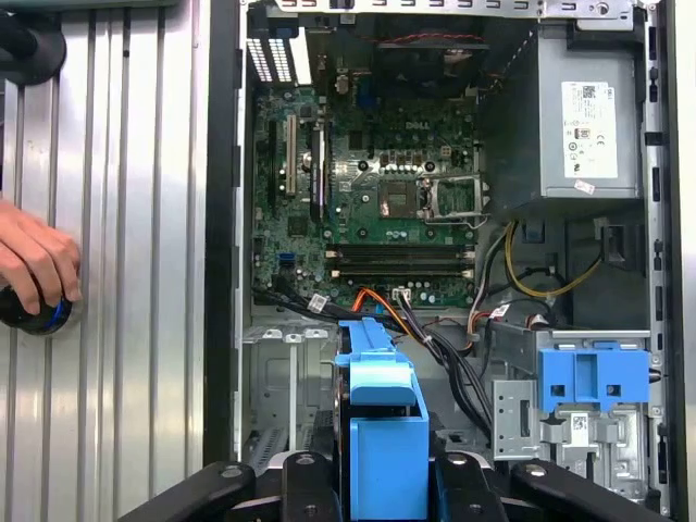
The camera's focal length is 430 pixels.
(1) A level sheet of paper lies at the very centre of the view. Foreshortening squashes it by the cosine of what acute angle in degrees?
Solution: 3°
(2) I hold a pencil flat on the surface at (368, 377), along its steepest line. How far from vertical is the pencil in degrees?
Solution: 20°
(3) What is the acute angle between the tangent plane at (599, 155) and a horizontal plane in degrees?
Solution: 1°
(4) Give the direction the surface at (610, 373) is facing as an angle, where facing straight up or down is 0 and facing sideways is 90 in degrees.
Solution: 1°
